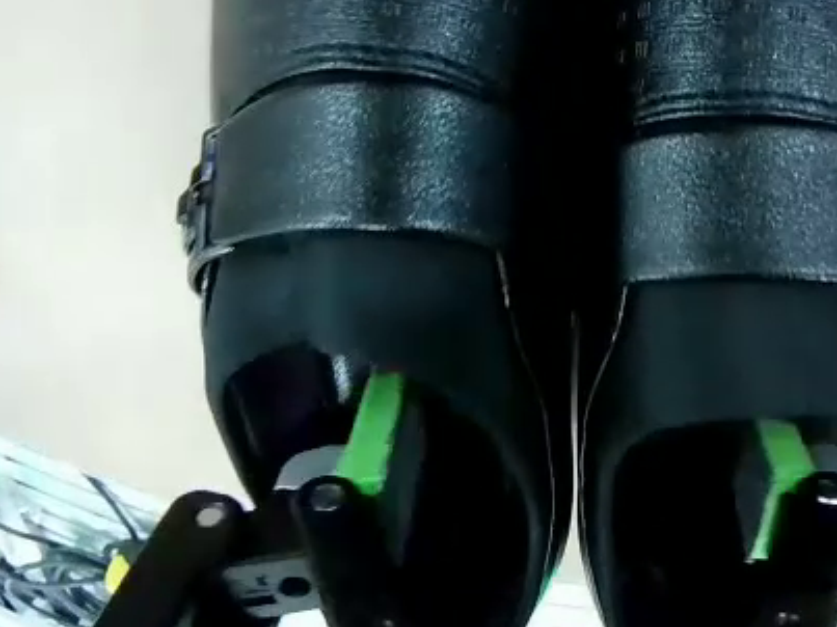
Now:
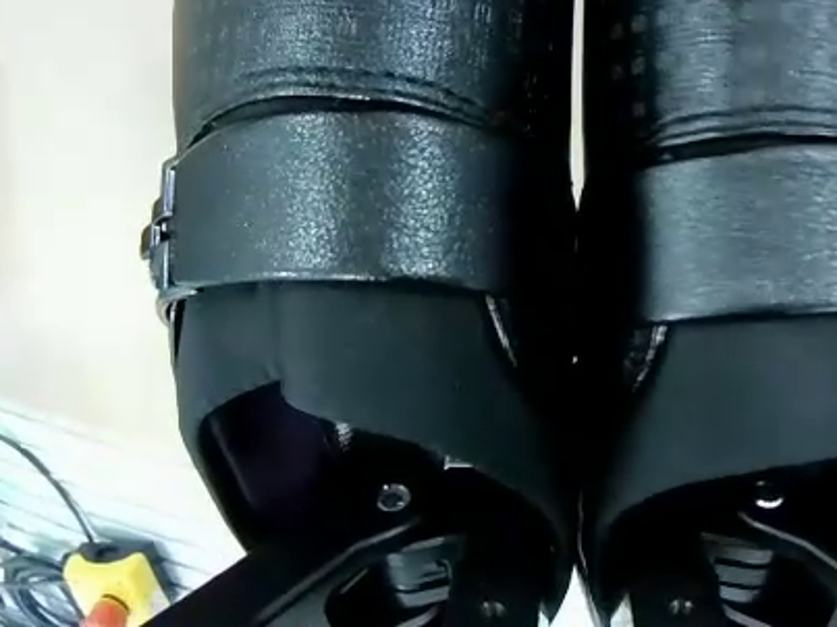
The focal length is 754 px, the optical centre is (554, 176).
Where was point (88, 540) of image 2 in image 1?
[130, 535]
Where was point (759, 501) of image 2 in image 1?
moved
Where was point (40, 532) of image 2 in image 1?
[76, 520]
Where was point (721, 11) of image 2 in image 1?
moved
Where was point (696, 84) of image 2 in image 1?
moved
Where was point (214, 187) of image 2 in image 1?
moved
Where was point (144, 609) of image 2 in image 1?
hidden
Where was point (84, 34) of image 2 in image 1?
out of view
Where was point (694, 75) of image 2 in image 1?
moved
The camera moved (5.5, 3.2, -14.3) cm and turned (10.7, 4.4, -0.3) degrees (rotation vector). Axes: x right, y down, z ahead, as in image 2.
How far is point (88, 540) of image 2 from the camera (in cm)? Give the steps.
Same point in image 1: (130, 535)
Lens distortion: too large to triangulate
Estimated depth ~ 54.0 cm
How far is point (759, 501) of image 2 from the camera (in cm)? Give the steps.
Same point in image 1: it moved, so can't triangulate
Estimated depth ~ 11.1 cm
